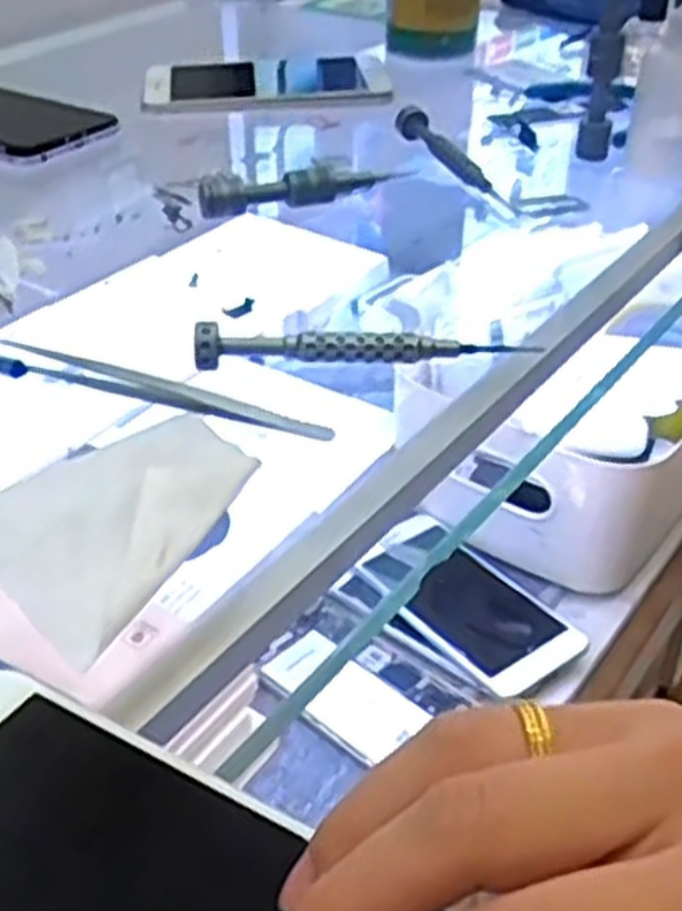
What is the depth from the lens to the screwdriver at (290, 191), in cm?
50.8
